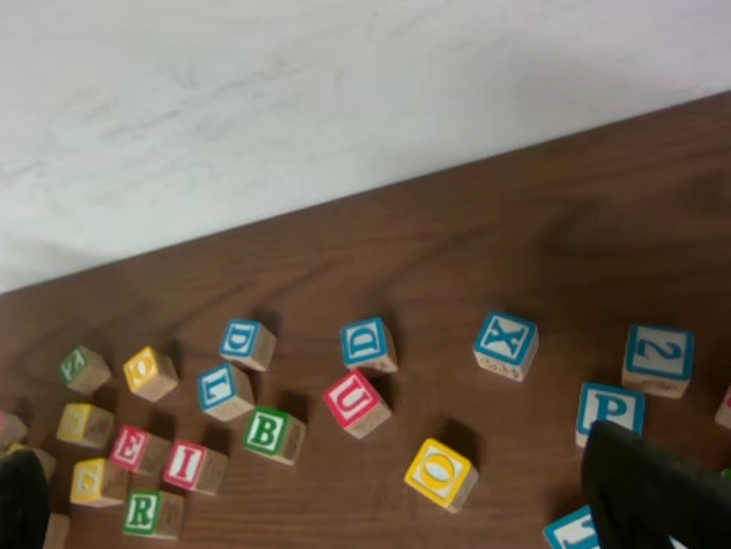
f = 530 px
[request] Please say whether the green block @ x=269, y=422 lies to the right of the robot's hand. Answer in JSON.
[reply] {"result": false}
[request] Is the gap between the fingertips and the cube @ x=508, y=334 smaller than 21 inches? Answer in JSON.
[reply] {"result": true}
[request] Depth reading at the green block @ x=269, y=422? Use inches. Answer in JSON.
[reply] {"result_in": 14.5}
